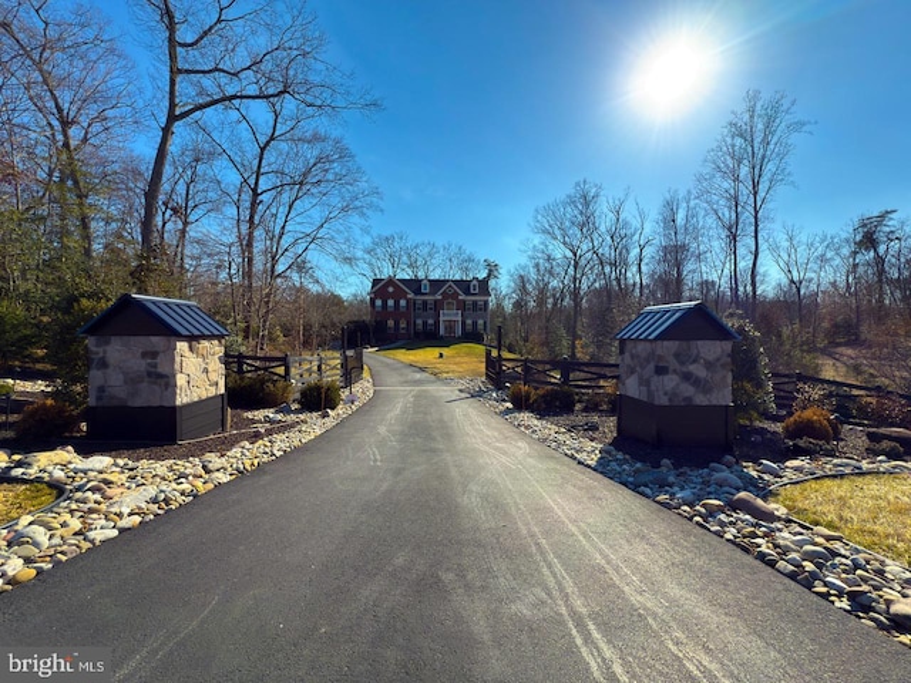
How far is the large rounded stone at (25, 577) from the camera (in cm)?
324.4
